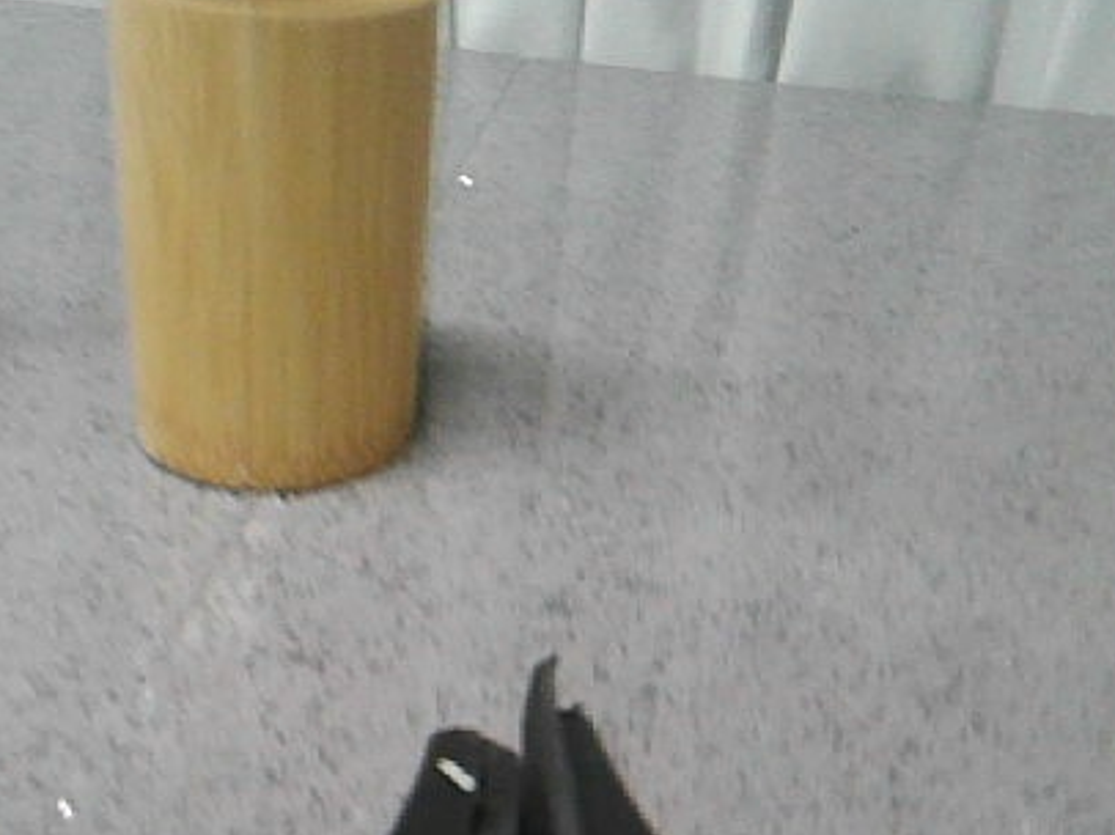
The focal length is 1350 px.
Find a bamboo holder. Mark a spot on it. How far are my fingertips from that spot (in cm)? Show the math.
Where the fingertips would meet: pixel (523, 828), depth ≈ 11.7 cm
Bamboo holder: pixel (273, 56), depth ≈ 30.3 cm
Ahead = object depth − fingertip depth = 30.3 − 11.7 = 18.6 cm
Right of the fingertips ≈ -5.1 cm
Down from the fingertips ≈ -12.1 cm
Distance = √(ahead² + right² + down²) = √(18.6² + (-5.1)² + (-12.1)²) = 22.8 cm
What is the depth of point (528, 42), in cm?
75.5
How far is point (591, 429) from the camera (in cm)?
40.5
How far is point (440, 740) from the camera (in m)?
0.112
